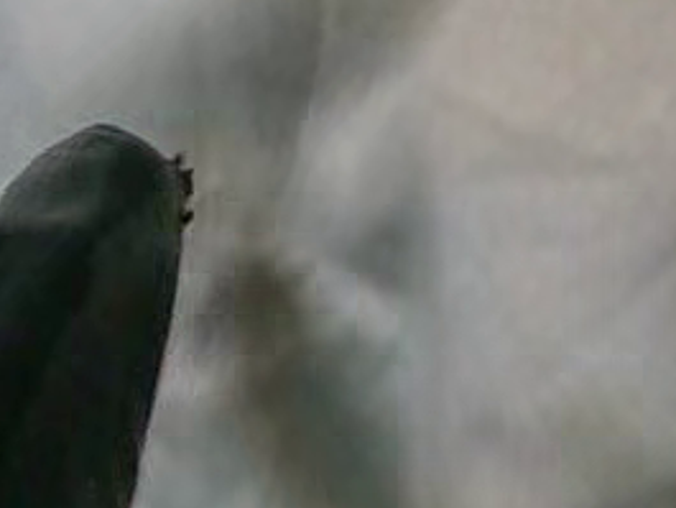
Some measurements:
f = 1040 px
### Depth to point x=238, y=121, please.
The depth is 103 mm.

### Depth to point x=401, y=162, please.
The depth is 83 mm.

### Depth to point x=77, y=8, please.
The depth is 110 mm.

